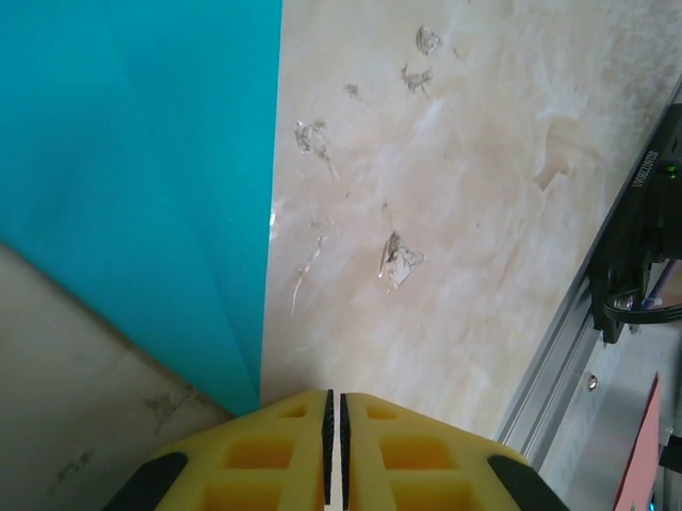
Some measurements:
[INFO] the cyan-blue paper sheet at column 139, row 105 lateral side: Left
